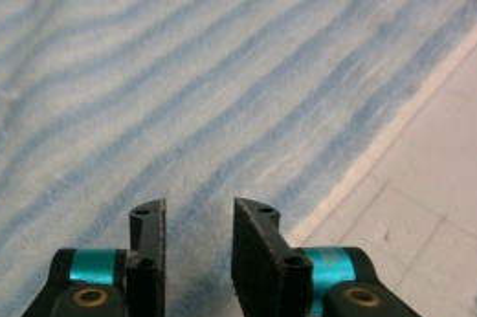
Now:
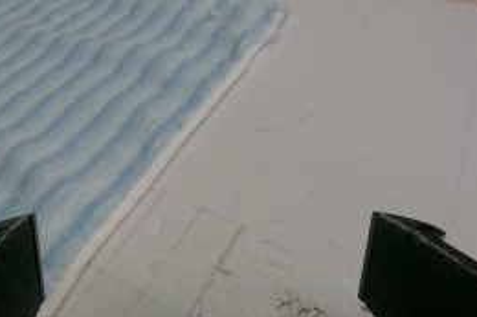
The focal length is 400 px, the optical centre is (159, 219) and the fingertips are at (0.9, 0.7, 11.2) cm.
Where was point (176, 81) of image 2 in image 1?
[398, 26]
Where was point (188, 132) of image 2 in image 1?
[419, 104]
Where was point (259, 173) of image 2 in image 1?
out of view
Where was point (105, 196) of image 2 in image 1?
[312, 175]
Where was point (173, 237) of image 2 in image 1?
[406, 252]
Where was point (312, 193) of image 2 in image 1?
out of view
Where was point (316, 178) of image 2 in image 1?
out of view
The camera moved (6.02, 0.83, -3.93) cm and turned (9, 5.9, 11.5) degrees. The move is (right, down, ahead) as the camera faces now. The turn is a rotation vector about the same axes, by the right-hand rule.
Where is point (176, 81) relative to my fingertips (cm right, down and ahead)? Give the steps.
In image 1: (398, 26)
Lens distortion: small
Corrected for the turn = (398, 26) rotated by (-9, -5.9, -11.5) degrees = (300, 71)
Shift in x = 300 − 176 = 124 px
Pixels from centre = 300 − 159 = 141 px
Depth = (focal length × move right − pixels from centre × move ahead) ÷ shift = (400 × 6.02 − 141 × (-3.93)) ÷ 124 = (2408 − (-554.13)) ÷ 124 = 2962.13 ÷ 124 = 23.9 cm
Right of the camera = (x − centre x) × depth ÷ focal length = (176 − 159) × 23.9 ÷ 400 = 1.0 cm
Down from the camera = (y − centre y) × depth ÷ focal length = (81 − 219) × 23.9 ÷ 400 = -8.2 cm
From the fingertips = (right, down, depth) − fingertips = (1.0, -8.2, 23.9) − (0.9, 0.7, 11.2) = (0.1, -8.9, 12.7) cm
Is that point where the fingertips would close? no
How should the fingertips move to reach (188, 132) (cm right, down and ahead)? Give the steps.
In image 1: (419, 104)
Lens distortion: small
Corrected for the turn = (419, 104) rotated by (-9, -5.9, -11.5) degrees = (336, 133)
Shift in x = 336 − 188 = 148 px
Pixels from centre = 336 − 159 = 177 px
Depth = (focal length × move right − pixels from centre × move ahead) ÷ shift = (400 × 6.02 − 177 × (-3.93)) ÷ 148 = (2408 − (-695.61)) ÷ 148 = 3103.61 ÷ 148 = 21.0 cm
Right of the camera = (x − centre x) × depth ÷ focal length = (188 − 159) × 21.0 ÷ 400 = 1.5 cm
Down from the camera = (y − centre y) × depth ÷ focal length = (132 − 219) × 21.0 ÷ 400 = -4.6 cm
From the fingertips = (right, down, depth) − fingertips = (1.5, -4.6, 21.0) − (0.9, 0.7, 11.2) = (0.6, -5.3, 9.8) cm
Is that point where the fingertips would close? no
